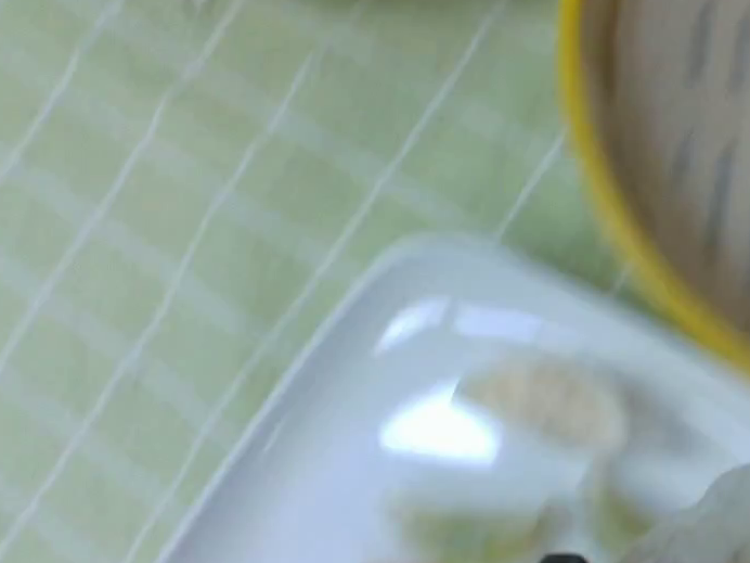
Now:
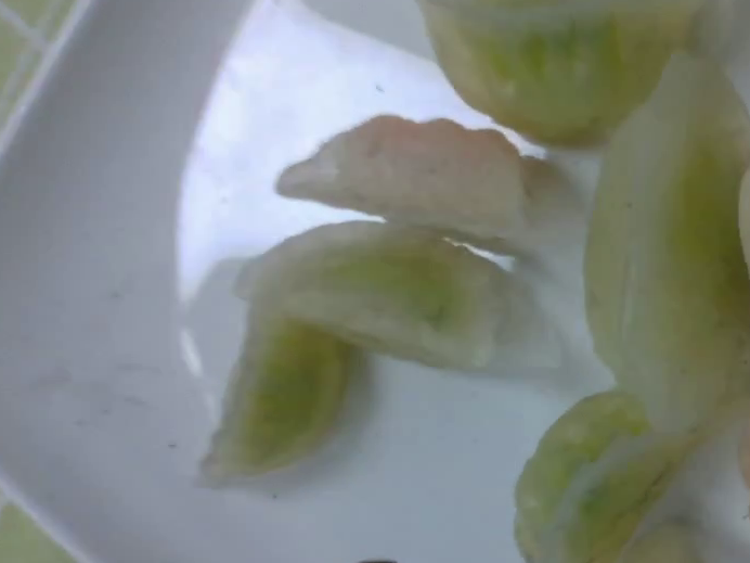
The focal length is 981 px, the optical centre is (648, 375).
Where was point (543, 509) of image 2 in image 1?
out of view
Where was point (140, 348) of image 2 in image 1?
out of view
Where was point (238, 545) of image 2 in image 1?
out of view
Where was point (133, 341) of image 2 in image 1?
out of view
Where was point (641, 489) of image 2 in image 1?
out of view
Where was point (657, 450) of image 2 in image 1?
out of view
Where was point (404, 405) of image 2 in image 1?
out of view
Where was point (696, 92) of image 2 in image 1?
out of view
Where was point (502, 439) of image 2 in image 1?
out of view
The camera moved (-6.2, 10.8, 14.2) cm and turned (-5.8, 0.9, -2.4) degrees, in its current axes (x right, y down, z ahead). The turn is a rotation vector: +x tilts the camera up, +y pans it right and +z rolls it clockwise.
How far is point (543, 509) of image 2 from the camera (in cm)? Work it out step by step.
In image 1: out of view, so can't triangulate
Depth ~ 17.6 cm
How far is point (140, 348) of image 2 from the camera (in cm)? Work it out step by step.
In image 1: out of view, so can't triangulate
Depth ~ 20.6 cm
